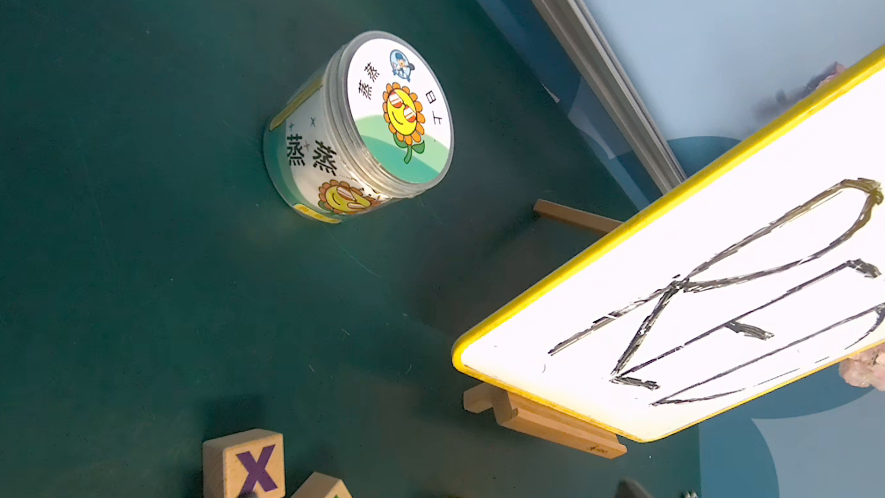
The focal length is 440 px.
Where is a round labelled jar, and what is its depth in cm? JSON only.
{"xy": [359, 136], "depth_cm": 21.2}
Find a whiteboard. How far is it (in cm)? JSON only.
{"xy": [787, 261], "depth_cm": 26.4}
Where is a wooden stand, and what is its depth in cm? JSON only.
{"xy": [523, 415], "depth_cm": 31.5}
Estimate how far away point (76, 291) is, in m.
0.193
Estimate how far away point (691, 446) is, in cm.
73.4
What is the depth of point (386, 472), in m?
0.294
